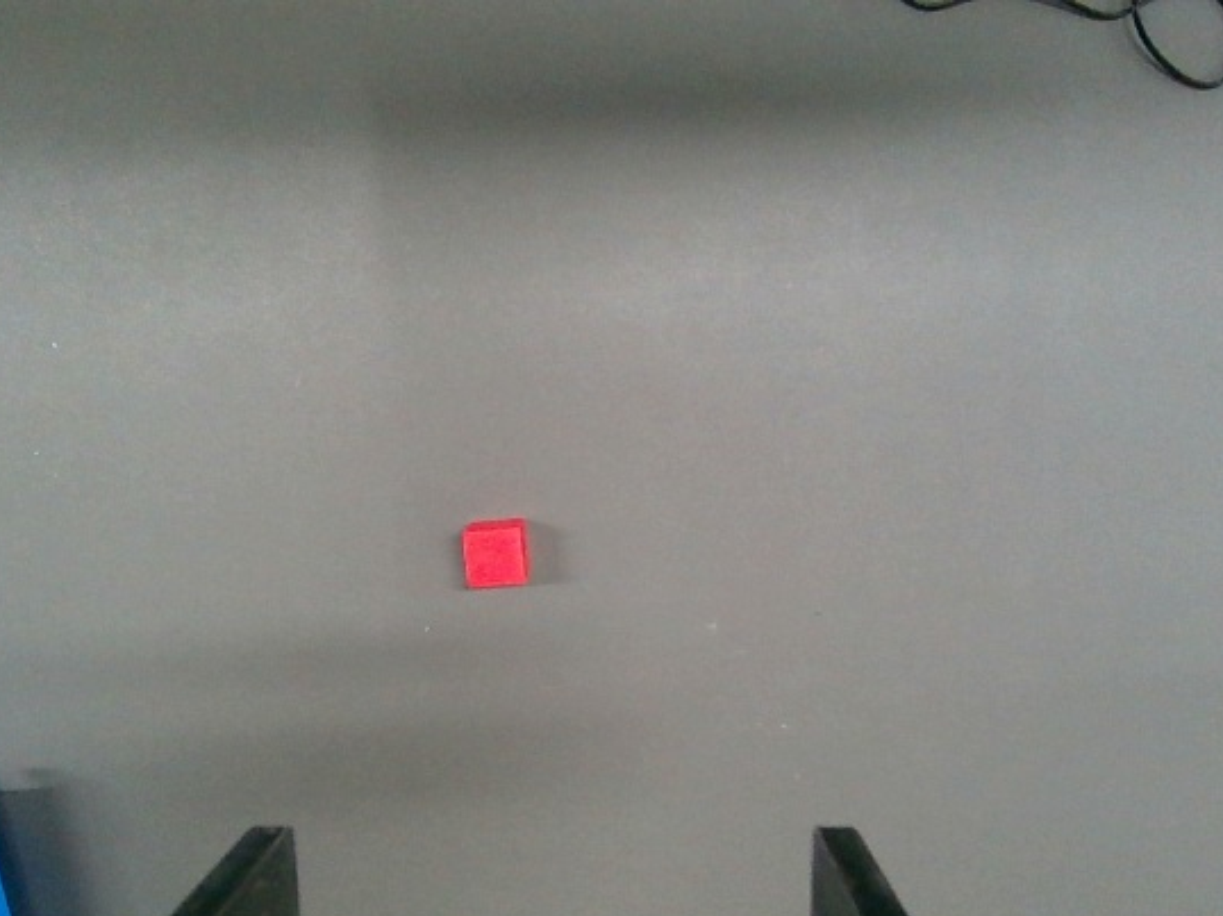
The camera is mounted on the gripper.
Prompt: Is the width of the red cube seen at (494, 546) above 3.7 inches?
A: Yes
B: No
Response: B

